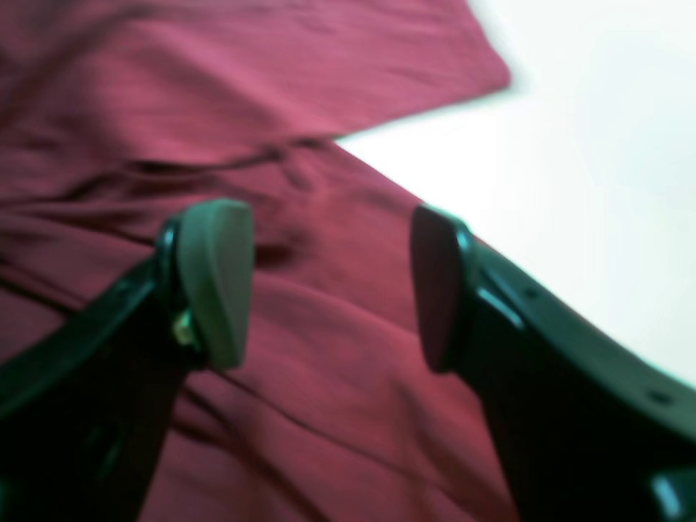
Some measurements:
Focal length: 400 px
Question: Could you estimate how far the spot at <146, 296> is from the camera in cm? Reply in plain English.
Answer: The camera is 7.4 cm from the spot at <146, 296>.

Question: Does the gap between the lens and the spot at <483, 476> exceed 9 cm?
Answer: Yes

Question: is the spot at <159, 148> nearer to camera compared to the spot at <466, 313>
Answer: No

Question: I need the actual distance from the spot at <169, 385> to the spot at <159, 148>, not the on-screen one. (in cm) Reply in plain English.
Answer: Close to 15.8 cm.

Question: Could you estimate how far the spot at <349, 248> is from the camera in cm? Reply in plain English.
Answer: Maybe 18.9 cm.

Question: How far from the camera would you say the spot at <169, 385> is in cm? Reply in plain English.
Answer: The camera is 8.3 cm from the spot at <169, 385>.

Question: Depth of the spot at <177, 60> from the viewer in cm? Reply in plain English.
Answer: 22.0 cm from the camera.

